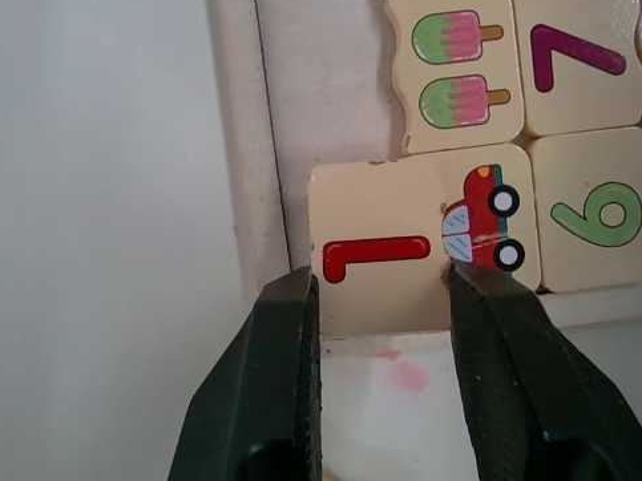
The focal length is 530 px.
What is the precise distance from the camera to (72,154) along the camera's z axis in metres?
0.117

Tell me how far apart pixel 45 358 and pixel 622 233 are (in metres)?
0.136

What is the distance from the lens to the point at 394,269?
0.097 m

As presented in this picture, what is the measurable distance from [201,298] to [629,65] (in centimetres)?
11.0

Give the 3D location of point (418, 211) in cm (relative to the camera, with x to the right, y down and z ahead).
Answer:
(1.8, -0.5, 9.9)

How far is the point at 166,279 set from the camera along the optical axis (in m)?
0.120

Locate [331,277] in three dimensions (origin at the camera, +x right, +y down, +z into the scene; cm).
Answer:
(0.2, 0.7, 9.7)

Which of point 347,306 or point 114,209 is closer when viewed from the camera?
point 347,306

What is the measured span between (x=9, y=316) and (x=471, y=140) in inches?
4.41

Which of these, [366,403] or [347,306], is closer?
[347,306]

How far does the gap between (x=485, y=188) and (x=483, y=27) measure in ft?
0.116

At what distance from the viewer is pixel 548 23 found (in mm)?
112

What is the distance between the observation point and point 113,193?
0.118 meters

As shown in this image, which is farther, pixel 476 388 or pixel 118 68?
pixel 118 68

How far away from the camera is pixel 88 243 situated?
0.119m

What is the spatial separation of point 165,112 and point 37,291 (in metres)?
0.050

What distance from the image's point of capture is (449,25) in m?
0.112

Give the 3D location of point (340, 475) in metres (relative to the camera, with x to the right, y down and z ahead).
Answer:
(0.005, 0.057, 0.127)

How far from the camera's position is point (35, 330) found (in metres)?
0.121

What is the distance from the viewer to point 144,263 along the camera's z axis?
120 millimetres

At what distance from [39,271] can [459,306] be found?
9.3 centimetres
